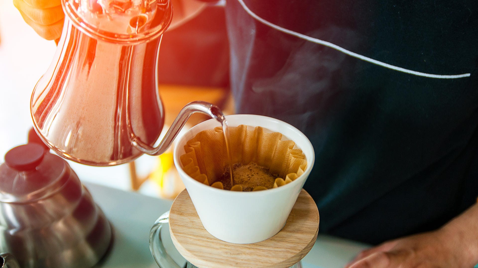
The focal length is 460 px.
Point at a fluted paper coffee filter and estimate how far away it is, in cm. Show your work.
Pixel: (244, 153)
Opposite edges: (181, 155), (305, 156)
Size in the image = √((305 − 181)² + (156 − 155)²) = 124 px
True size ≈ 10.1 cm
Distance from the camera = focal length × true size ÷ size in the image = 460 × 10.1 ÷ 124 = 37.5 cm
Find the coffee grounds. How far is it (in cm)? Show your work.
Pixel: (248, 177)
Opposite edges: (219, 177), (277, 177)
Size in the image = 277 − 219 = 58 px
True size ≈ 4.7 cm
Distance from the camera = focal length × true size ÷ size in the image = 460 × 4.7 ÷ 58 = 37.3 cm
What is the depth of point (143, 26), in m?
0.365
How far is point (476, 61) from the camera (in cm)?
48.7
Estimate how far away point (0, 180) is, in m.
0.451
